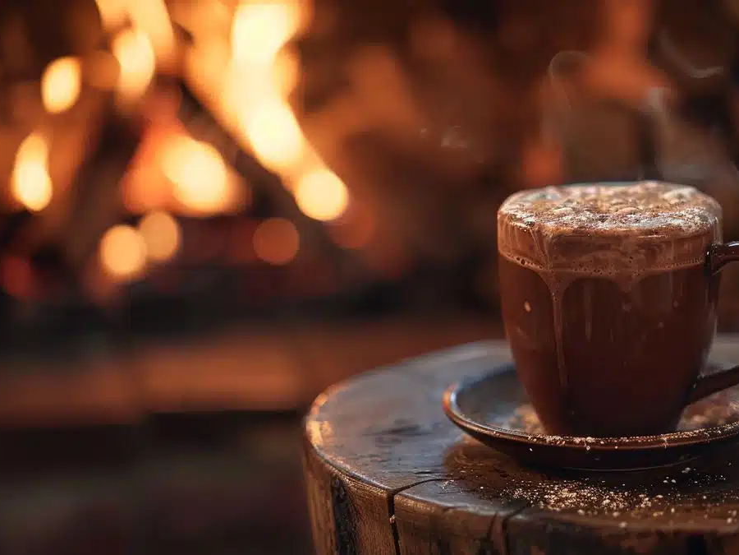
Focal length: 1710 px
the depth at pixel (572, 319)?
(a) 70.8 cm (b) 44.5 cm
a
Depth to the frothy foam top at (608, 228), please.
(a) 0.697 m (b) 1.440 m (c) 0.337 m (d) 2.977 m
a
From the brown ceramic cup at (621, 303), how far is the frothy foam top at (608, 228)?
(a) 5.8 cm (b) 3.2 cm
b
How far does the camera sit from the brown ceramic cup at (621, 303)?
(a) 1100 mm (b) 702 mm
b
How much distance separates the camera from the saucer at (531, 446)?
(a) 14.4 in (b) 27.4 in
b
